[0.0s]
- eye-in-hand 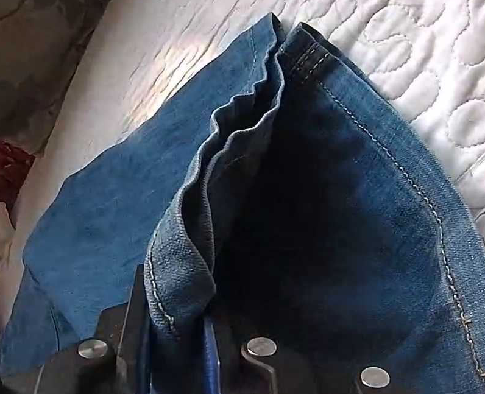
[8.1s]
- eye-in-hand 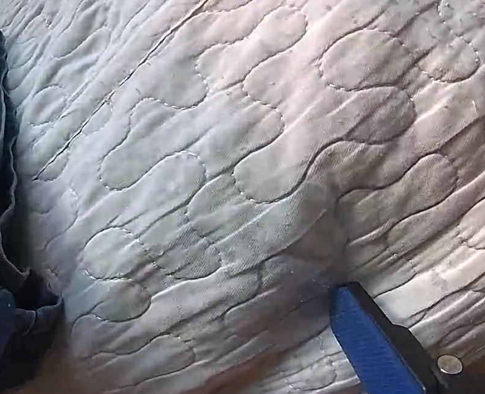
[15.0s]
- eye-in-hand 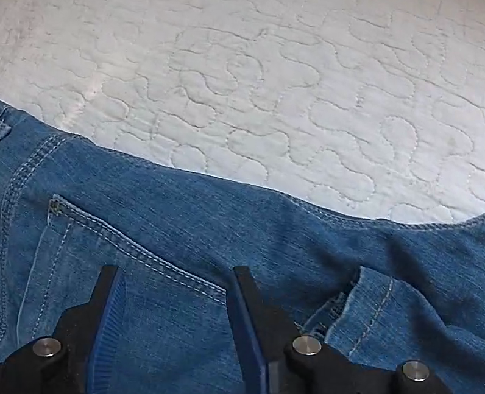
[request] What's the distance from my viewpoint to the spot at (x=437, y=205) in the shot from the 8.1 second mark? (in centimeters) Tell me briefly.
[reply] Close to 8.4 centimeters.
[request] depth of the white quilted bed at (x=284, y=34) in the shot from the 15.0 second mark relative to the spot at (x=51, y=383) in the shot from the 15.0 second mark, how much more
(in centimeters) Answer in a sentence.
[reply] My estimate is 15.0 centimeters.
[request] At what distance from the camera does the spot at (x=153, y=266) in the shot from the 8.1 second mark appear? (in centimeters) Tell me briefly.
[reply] Somewhere near 10.0 centimeters.
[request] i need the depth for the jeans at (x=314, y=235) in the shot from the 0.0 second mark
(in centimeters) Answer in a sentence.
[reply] I'd estimate 16.4 centimeters.
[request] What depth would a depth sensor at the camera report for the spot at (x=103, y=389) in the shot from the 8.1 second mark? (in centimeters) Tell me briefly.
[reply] 10.5 centimeters or so.
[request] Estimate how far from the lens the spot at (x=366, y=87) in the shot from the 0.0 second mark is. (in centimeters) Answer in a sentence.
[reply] It's about 14.7 centimeters away.
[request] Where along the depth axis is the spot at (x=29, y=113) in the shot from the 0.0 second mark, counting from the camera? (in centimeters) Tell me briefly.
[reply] About 51.2 centimeters from the camera.
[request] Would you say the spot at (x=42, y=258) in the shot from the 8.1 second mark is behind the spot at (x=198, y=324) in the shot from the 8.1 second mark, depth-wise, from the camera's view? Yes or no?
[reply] yes
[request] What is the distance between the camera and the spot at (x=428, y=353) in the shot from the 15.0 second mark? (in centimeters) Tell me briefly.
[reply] Approximately 13.2 centimeters.
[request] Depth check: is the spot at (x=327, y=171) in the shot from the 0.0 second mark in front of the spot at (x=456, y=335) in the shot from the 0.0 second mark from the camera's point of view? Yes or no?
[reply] no
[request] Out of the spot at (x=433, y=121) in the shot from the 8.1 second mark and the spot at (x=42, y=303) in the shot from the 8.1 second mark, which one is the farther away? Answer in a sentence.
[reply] The spot at (x=42, y=303) in the shot from the 8.1 second mark is farther.
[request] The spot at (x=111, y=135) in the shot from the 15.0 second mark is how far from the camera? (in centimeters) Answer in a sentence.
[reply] The depth is 21.8 centimeters.
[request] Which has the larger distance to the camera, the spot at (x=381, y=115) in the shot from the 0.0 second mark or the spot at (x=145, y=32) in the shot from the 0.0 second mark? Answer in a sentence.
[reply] It's the spot at (x=145, y=32) in the shot from the 0.0 second mark.
